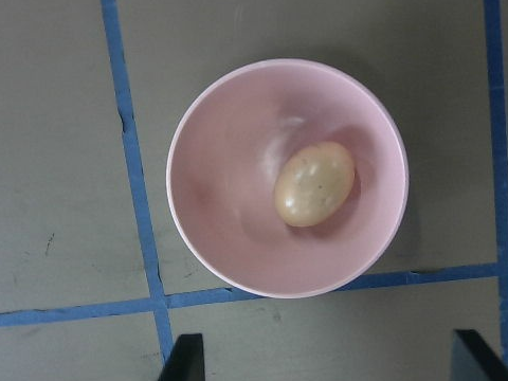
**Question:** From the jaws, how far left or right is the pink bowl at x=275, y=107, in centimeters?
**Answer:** Left 1.9cm

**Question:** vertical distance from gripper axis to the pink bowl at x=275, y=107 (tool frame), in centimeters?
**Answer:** Up 8.4cm

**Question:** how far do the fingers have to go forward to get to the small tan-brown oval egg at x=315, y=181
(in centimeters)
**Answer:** About 13.1cm

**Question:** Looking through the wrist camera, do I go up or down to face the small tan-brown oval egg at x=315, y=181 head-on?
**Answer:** Up

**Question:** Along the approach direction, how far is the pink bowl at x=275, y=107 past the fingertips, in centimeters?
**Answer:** About 14.8cm

